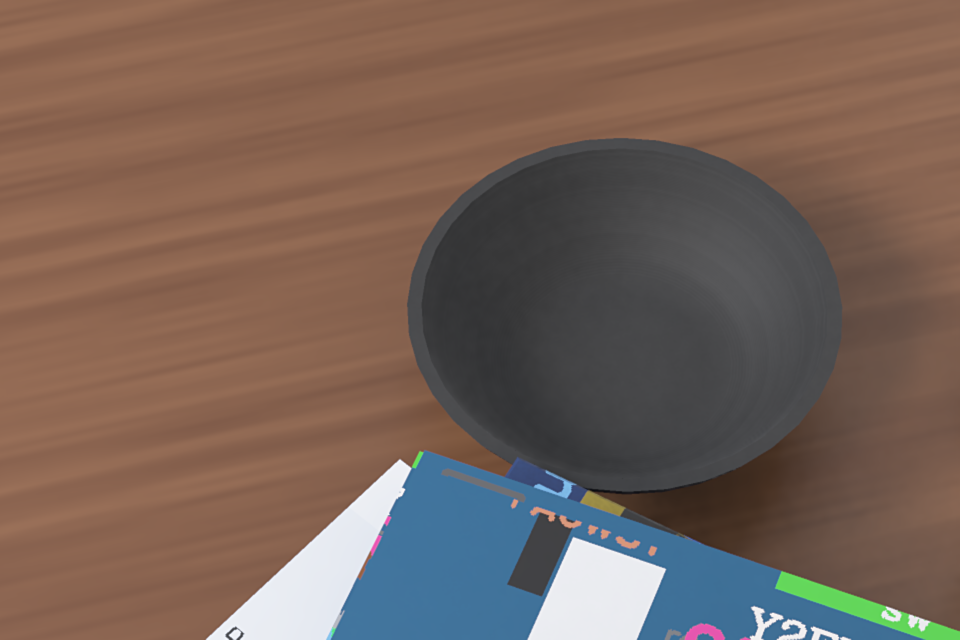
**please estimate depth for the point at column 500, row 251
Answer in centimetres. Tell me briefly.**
Its depth is about 52.1 cm.

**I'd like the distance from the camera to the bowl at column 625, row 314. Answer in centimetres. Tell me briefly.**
The bowl at column 625, row 314 sits about 52.2 cm away.

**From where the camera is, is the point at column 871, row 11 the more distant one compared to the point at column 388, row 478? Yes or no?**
Yes.

